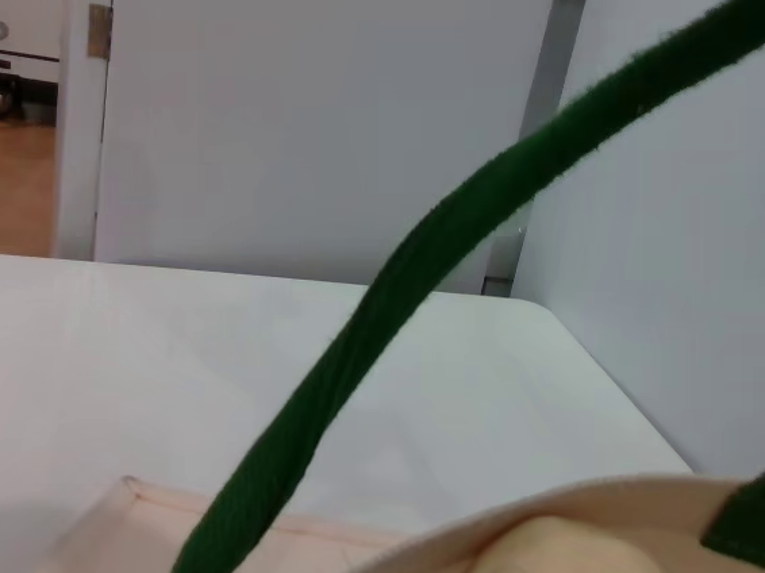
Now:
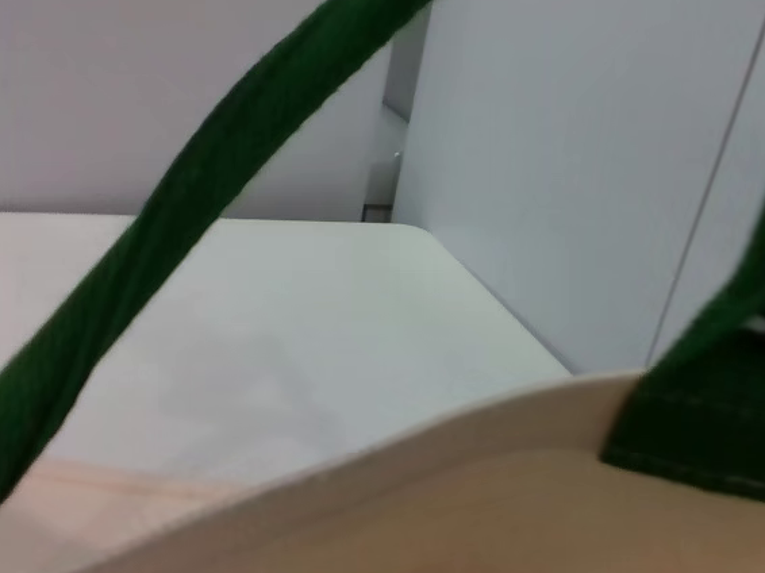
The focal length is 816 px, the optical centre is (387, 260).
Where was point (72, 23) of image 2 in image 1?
[233, 103]
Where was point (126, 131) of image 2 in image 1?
[270, 200]
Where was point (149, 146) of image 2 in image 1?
[289, 214]
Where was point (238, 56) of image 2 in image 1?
[376, 135]
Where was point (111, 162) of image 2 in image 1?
[255, 227]
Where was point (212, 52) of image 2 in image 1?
[353, 130]
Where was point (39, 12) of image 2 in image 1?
[206, 93]
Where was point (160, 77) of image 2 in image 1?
[305, 152]
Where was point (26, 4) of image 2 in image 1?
[195, 85]
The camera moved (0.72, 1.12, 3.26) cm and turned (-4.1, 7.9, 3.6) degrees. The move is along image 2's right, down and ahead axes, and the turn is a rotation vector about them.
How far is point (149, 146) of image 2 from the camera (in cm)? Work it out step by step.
Same point in image 1: (289, 214)
Lens distortion: small
With the camera's turn undone = (289, 214) rotated by (4.1, -7.9, -3.6) degrees = (166, 163)
Parallax in x = 166 - 149 = 17 px
Pixels from centre = 166 - 387 = -221 px
Depth = (focal length * move right - pixels from centre * move ahead) / parallax = (816 * 0.72 - (-221) * 3.26) / 17 = (587.52 - (-720.46)) / 17 = 1307.98 / 17 = 76.9 cm
